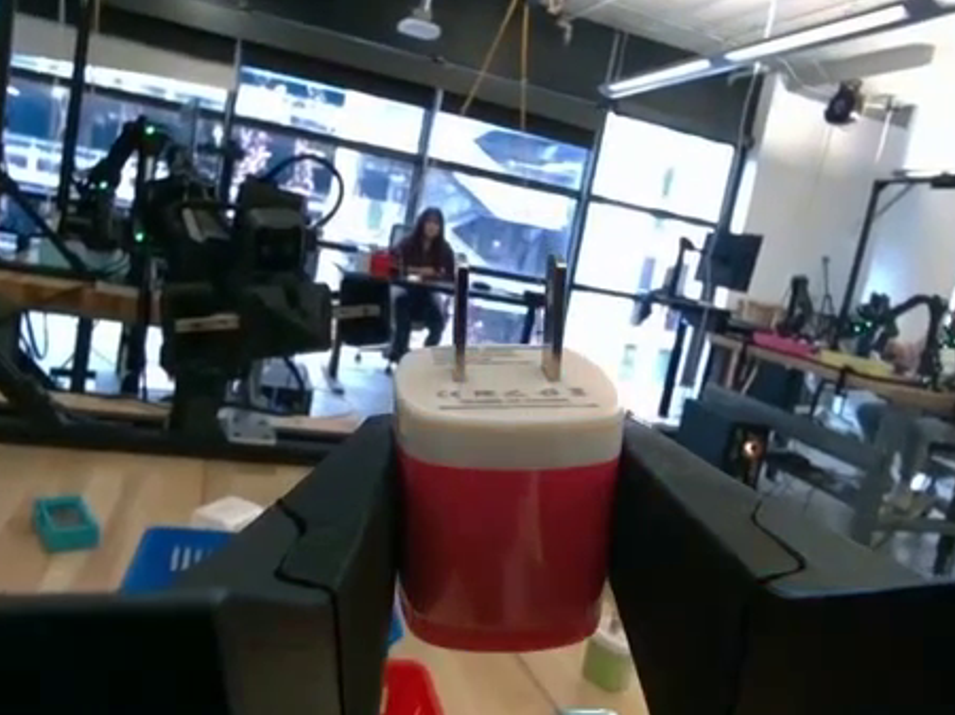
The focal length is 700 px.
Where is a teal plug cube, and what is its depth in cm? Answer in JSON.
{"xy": [62, 518], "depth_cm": 53.1}
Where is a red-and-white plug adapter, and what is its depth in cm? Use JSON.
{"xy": [506, 410], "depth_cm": 9.1}
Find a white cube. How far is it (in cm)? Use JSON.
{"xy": [228, 512], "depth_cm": 55.6}
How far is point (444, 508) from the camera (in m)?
0.090
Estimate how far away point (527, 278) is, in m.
4.642
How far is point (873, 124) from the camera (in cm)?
443.8
